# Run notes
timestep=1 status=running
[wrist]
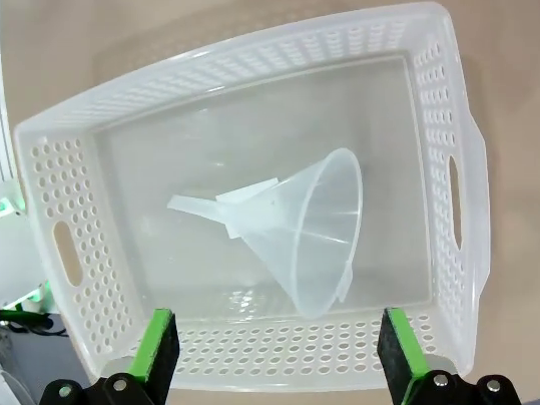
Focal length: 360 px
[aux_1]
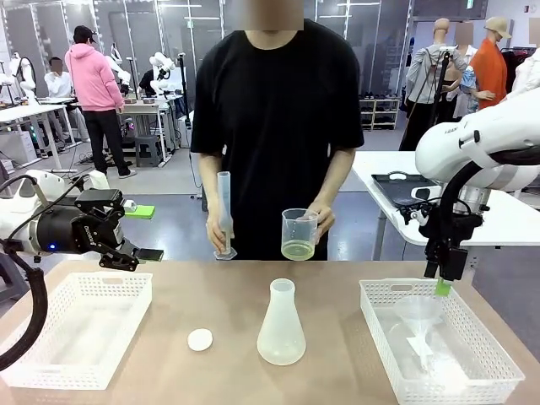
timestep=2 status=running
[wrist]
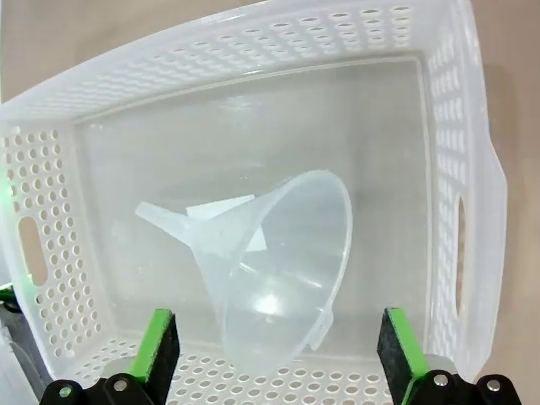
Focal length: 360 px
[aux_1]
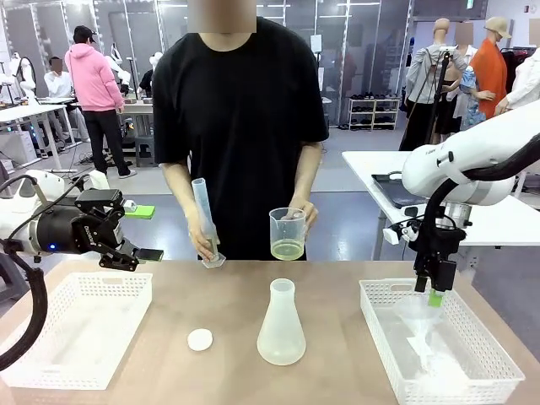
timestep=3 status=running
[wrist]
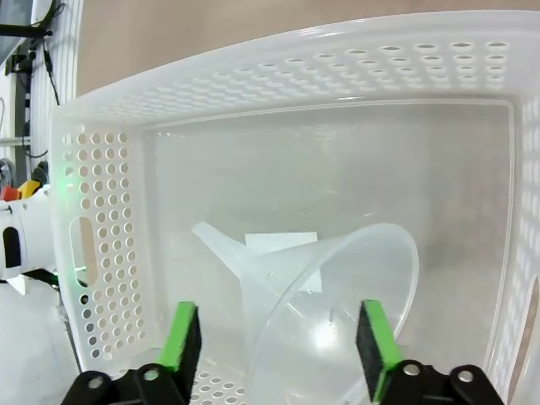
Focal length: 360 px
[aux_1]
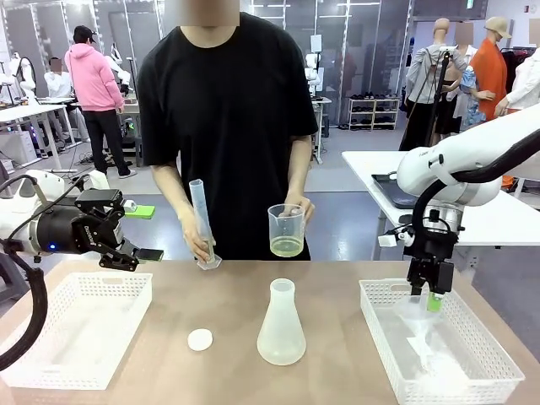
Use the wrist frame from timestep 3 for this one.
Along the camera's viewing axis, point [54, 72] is 64.7 centimetres out.
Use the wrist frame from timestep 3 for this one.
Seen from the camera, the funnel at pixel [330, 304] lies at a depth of 20.3 centimetres.
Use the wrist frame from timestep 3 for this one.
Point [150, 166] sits 27.5 centimetres from the camera.
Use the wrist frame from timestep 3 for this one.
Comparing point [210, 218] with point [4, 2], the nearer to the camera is point [210, 218].
